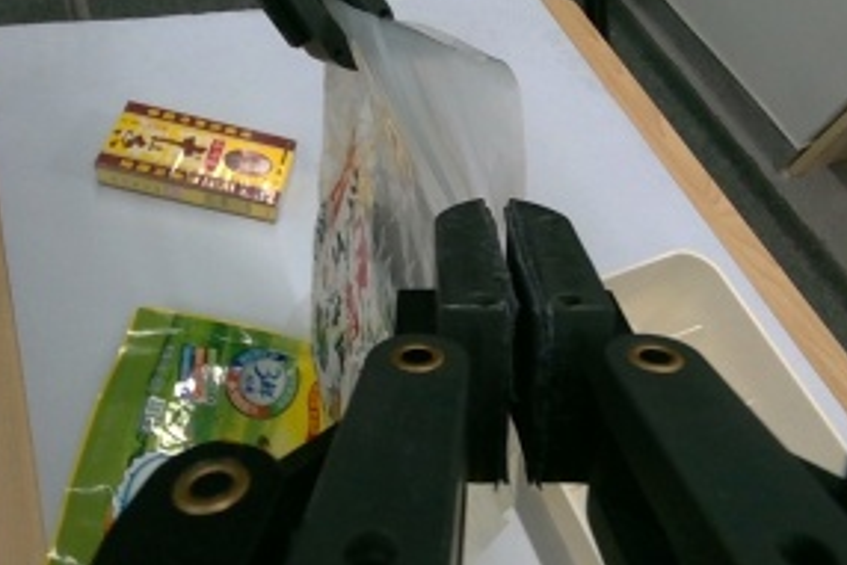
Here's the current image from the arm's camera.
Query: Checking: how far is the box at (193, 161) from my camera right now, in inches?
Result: It's about 17.0 inches away.
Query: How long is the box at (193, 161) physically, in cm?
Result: Approximately 12.2 centimeters.
